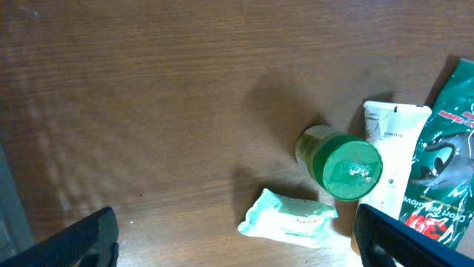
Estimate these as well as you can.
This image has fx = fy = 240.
Operator: How far away is the green-lidded jar from the hand's fingertips in cm? Use a full sentence.
Robot: The green-lidded jar sits 17.6 cm from the gripper's fingertips.
Operator: Is the green packet seen at (438, 199) less than 80 cm away from the gripper tips or not?
Robot: Yes
